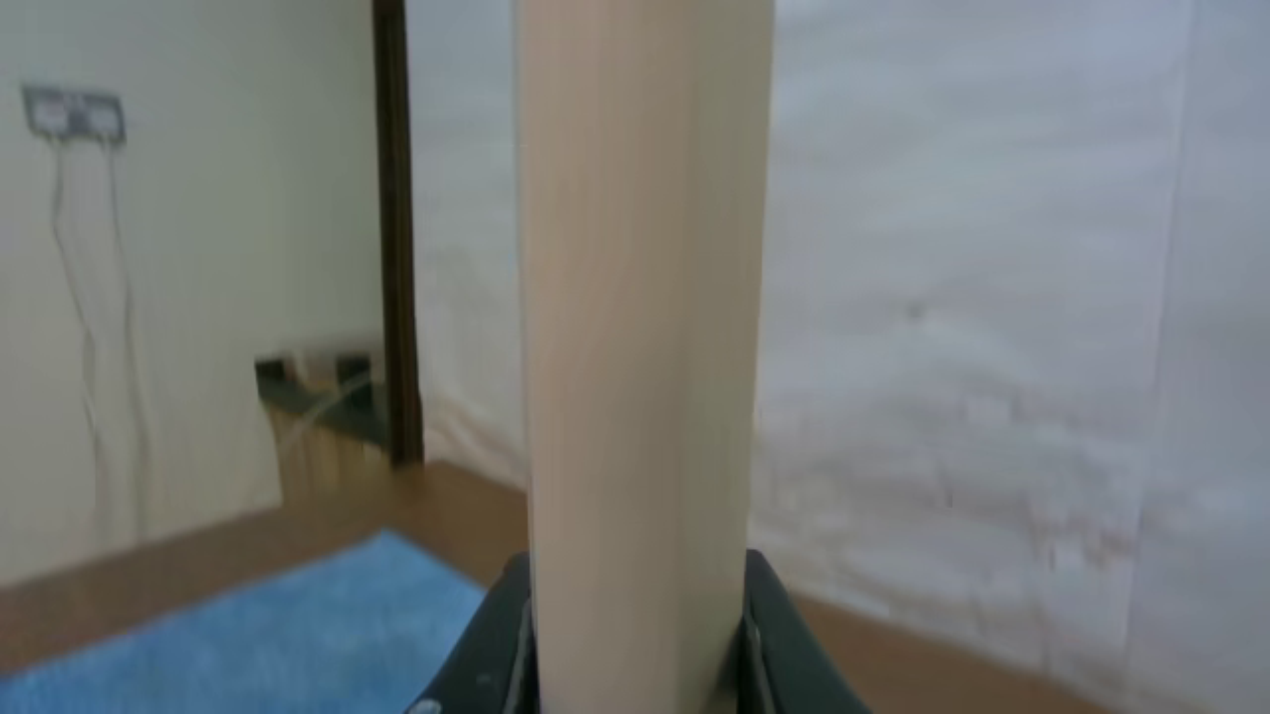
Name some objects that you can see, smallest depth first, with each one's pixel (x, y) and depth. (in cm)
- blue cloth: [364, 627], 52.5 cm
- wall power socket: [52, 112], 126.2 cm

